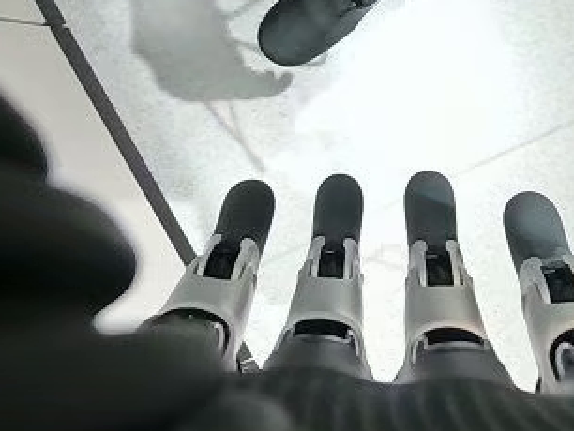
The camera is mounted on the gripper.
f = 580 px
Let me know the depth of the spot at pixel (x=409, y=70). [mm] Approx. 563 mm.
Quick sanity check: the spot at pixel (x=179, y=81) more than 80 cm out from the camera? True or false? False.
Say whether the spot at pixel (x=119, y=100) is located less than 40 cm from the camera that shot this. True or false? False.
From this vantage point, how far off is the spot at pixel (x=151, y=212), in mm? Approx. 527 mm.
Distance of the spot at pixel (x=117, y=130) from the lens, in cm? Approx. 56.2 cm.
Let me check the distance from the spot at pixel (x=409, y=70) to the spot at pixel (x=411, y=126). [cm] Approx. 5.6 cm.
